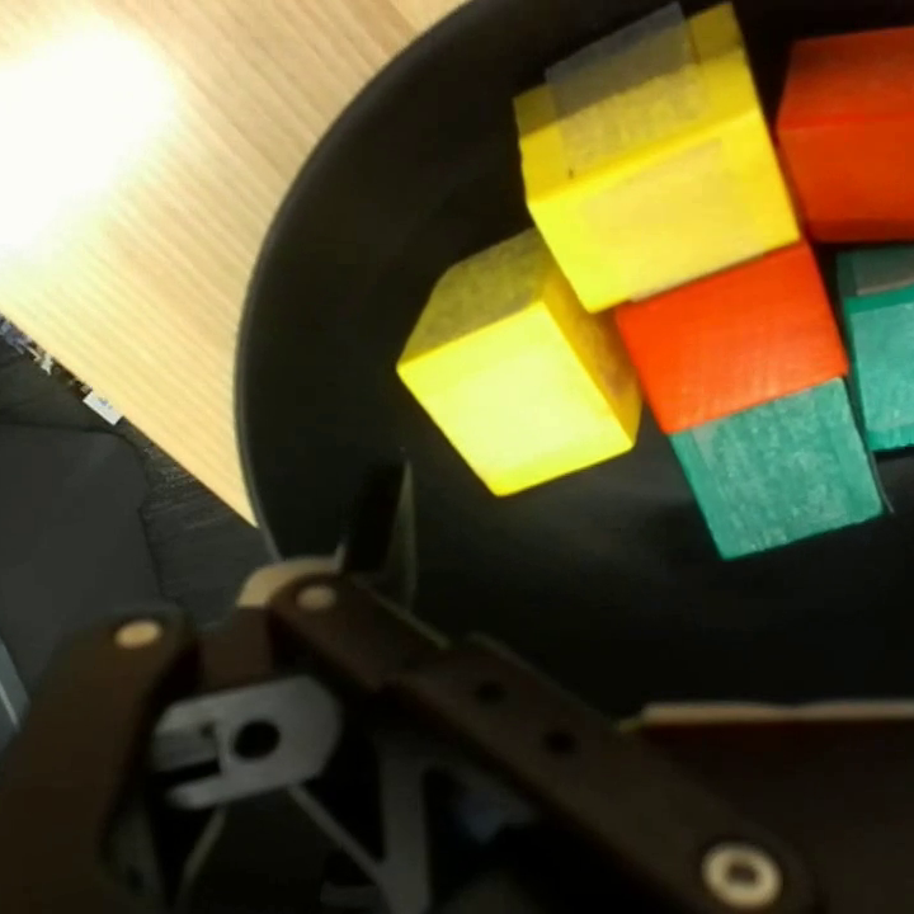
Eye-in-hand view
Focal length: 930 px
To pick up the red block at [730, 338], how wide is it across?
35 mm

Estimate the distance from the camera to the green block at [792, 484].
181 mm

